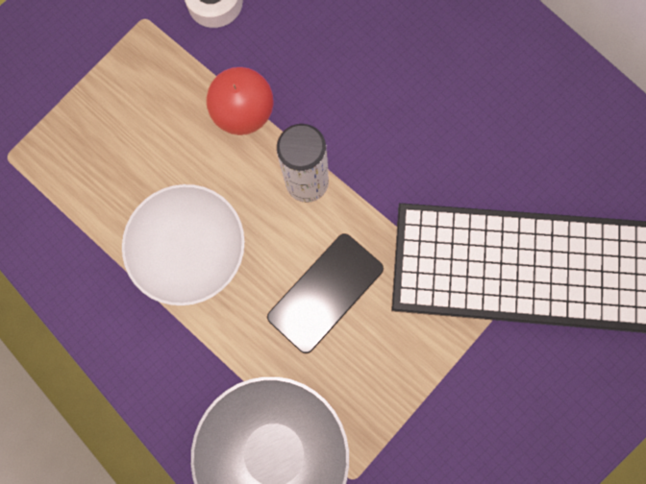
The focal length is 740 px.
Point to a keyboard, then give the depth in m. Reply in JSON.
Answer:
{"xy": [527, 268], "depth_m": 0.868}

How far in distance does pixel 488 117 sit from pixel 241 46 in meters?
0.33

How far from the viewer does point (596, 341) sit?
0.87 m

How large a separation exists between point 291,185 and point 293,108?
137 mm

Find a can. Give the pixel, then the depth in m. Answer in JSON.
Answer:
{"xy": [303, 161], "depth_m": 0.781}

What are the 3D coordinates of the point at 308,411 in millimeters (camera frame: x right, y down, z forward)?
(-17, 192, 842)

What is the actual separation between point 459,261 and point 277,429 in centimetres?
28.7

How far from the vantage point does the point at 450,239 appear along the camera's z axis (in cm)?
87.8

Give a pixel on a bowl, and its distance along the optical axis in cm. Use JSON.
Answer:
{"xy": [183, 245], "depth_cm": 90.0}

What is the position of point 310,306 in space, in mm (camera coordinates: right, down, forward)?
(-15, 76, 875)

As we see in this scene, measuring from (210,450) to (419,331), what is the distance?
27.5cm

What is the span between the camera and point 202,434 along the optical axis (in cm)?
81.7

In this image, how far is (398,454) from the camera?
84.7 cm

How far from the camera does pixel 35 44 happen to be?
971mm

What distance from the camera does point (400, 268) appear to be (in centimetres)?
87.6

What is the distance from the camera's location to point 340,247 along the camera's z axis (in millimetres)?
889

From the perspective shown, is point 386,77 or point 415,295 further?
point 386,77

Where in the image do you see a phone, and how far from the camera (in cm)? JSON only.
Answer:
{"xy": [325, 293], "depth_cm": 87.8}

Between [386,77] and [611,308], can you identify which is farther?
[386,77]

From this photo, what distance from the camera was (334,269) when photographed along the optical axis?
0.88 m
